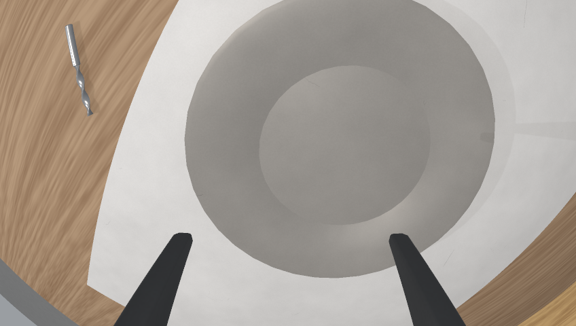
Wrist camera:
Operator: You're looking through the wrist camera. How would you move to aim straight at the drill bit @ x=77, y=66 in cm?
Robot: left 12.8 cm, then up 4.7 cm
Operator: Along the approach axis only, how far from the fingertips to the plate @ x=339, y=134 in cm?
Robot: 8.3 cm
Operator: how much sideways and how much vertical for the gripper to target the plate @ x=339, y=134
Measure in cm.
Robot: right 2.6 cm, then up 0.0 cm
